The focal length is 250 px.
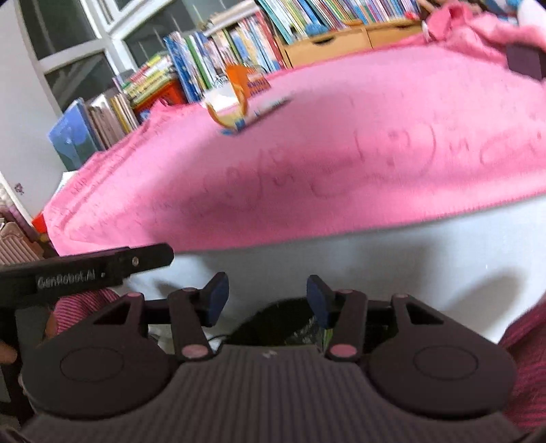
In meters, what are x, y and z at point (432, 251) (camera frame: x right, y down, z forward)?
(0.196, 0.042, 0.260)

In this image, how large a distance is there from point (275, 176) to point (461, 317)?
1.375 ft

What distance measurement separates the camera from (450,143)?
0.457 ft

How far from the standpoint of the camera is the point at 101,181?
49.7 cm

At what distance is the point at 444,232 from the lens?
0.777 feet

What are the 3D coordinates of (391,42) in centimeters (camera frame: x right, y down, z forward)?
(34.1, -48.7, 52.4)

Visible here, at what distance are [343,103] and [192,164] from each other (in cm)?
18.7

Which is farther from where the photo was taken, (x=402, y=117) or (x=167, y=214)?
(x=167, y=214)

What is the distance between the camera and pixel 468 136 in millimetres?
133

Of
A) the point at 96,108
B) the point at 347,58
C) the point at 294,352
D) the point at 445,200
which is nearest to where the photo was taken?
the point at 294,352

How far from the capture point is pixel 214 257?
374 mm

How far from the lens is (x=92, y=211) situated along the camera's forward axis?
34.7 centimetres

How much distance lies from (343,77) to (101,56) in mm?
1151

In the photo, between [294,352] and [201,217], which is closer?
[294,352]

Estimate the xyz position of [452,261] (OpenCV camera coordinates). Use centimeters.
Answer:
(23.2, 5.6, 25.9)

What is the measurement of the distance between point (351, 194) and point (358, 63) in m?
0.406

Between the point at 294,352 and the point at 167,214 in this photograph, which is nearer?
the point at 294,352

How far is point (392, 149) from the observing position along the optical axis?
15.9cm

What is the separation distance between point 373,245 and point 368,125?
0.148 meters

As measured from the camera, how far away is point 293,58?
2.100 feet

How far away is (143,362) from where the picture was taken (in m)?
0.048

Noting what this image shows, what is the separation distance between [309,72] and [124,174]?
0.458 metres

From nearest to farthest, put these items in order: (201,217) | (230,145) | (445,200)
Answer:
(445,200), (201,217), (230,145)
